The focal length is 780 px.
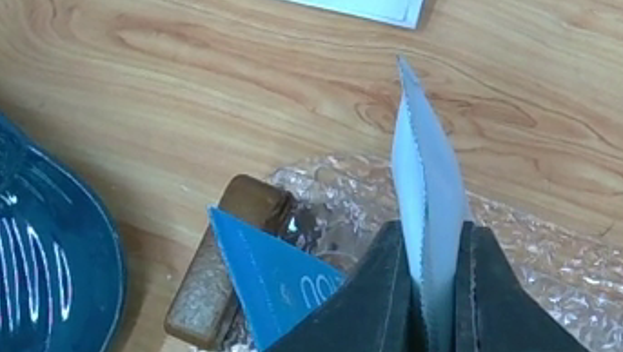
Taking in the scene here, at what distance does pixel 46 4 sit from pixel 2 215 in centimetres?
11.3

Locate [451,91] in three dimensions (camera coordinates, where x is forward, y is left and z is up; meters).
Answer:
(0.354, -0.065, 0.039)

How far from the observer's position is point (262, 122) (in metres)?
0.369

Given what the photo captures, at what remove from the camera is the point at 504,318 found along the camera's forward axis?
0.312ft

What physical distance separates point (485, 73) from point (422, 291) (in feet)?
0.853

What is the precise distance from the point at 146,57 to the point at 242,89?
0.169 feet

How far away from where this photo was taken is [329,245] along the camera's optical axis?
34.0 centimetres

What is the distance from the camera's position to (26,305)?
0.347 meters

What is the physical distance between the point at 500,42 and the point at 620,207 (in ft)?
0.309

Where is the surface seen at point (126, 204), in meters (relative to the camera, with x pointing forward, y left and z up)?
(0.372, 0.082, -0.012)

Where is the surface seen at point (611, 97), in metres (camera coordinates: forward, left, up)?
(0.338, -0.136, 0.036)

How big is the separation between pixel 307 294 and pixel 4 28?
27.6 cm

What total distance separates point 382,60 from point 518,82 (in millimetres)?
64

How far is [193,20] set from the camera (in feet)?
1.275

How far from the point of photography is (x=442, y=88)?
0.355m

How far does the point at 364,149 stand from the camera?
1.165ft

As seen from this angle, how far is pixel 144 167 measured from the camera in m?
0.375

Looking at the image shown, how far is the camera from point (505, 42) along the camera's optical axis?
354 millimetres
